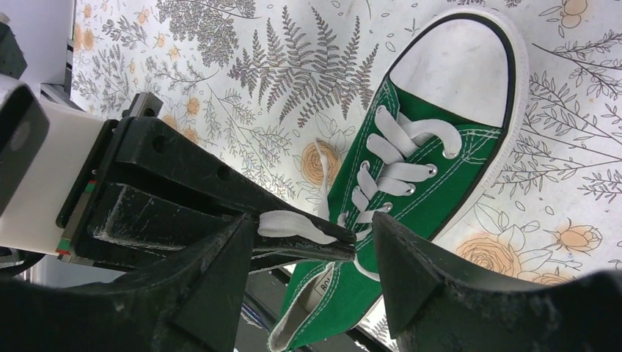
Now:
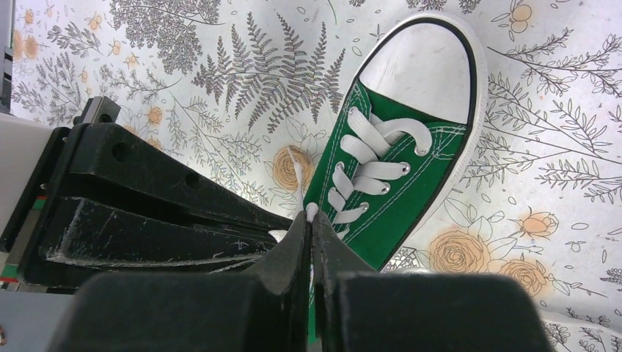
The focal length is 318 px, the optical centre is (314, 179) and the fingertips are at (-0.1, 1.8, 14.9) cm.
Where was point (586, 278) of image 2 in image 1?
out of view
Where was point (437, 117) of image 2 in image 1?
[469, 119]
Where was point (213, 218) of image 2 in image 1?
[240, 209]
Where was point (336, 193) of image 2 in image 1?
[359, 193]
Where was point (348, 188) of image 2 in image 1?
[372, 188]
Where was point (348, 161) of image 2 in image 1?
[374, 161]
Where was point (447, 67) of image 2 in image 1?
[483, 67]
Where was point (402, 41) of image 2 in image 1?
[436, 38]
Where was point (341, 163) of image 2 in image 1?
[366, 162]
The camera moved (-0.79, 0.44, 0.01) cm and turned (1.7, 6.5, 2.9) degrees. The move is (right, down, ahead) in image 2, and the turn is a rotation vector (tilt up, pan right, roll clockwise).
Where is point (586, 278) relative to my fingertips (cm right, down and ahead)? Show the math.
In image 1: out of view, so can't triangulate
Depth by eye ≈ 19.8 cm
Right of the camera ≈ 17.2 cm
Down from the camera ≈ 6.2 cm
Offset = (right, down, depth) - fingertips = (17.2, 6.2, 19.8) - (-0.1, 1.8, 14.9) = (17.3, 4.4, 4.9) cm
Is that point where the fingertips would close? no
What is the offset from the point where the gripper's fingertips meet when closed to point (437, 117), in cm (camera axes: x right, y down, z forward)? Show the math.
In image 1: (469, 119)
Lens distortion: small
Without the rotation = (469, 119) rotated by (-1.7, -6.5, -2.9) degrees = (423, 125)
Shift in x = 423 - 437 = -14 px
Pixels from centre = 423 - 314 = 109 px
Depth = (focal length * move right - pixels from centre * move ahead) / shift = (318 * (-0.79) - 109 * 0.01) / (-14) = (-251.22 - 1.09) / (-14) = -252.31 / (-14) = 18.0 cm
Right of the camera = (x - centre x) * depth / focal length = (437 - 314) * 18.0 / 318 = 7.0 cm
Down from the camera = (y - centre y) * depth / focal length = (117 - 179) * 18.0 / 318 = -3.5 cm
Offset = (right, down, depth) - fingertips = (7.0, -3.5, 18.0) - (-0.1, 1.8, 14.9) = (7.1, -5.3, 3.1) cm
Is that point where the fingertips would close? no
